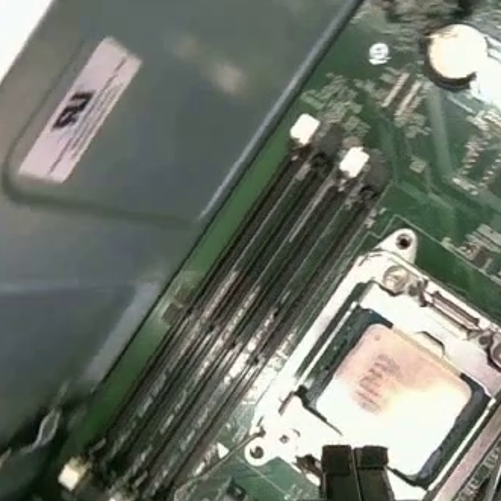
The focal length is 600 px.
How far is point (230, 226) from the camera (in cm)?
22.5
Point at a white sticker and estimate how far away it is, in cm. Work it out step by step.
Position in the image: (90, 99)
Endpoints: (38, 179), (123, 47)
Apparent span = √((123 − 38)² + (179 − 47)²) = 157 px
True span ≈ 3.1 cm
Distance = focal length × true span ÷ apparent span = 600 × 3.1 ÷ 157 = 11.8 cm
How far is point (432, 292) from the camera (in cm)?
20.9
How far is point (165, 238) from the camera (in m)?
0.199
